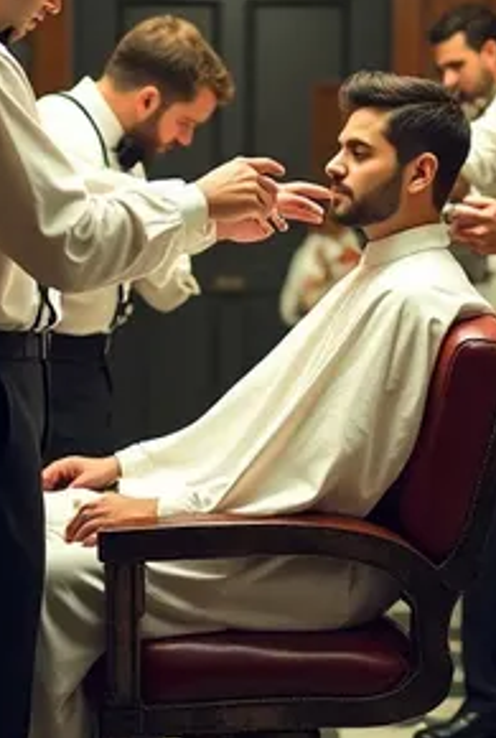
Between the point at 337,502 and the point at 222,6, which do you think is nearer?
the point at 337,502

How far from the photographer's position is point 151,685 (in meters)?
2.88

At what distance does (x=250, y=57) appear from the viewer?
24.3 ft

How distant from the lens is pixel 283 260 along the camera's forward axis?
7378mm

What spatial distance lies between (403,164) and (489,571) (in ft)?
4.60

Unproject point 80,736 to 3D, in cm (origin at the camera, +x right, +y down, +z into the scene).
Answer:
(-23, 51, 297)

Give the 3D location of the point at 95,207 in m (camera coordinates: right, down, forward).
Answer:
(-0.19, -0.20, 2.61)

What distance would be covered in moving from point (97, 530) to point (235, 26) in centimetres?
467

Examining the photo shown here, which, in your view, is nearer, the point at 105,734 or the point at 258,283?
the point at 105,734

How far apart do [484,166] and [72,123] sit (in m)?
0.97

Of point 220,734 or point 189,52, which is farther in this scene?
point 189,52

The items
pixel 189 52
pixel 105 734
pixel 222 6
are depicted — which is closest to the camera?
pixel 105 734

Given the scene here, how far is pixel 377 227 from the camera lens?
3313mm

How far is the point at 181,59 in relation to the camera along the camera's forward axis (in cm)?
414

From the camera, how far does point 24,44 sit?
7.29 metres

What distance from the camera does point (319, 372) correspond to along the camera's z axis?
3.12 meters

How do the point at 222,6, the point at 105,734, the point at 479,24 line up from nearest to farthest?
the point at 105,734 → the point at 479,24 → the point at 222,6

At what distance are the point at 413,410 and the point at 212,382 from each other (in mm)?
4393

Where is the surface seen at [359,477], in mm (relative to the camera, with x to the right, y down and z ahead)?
(161, 155, 3036)

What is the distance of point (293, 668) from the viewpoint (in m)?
2.90

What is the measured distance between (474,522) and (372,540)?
161mm

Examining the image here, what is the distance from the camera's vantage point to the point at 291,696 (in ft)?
9.55

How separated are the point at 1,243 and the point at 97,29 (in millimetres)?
4934
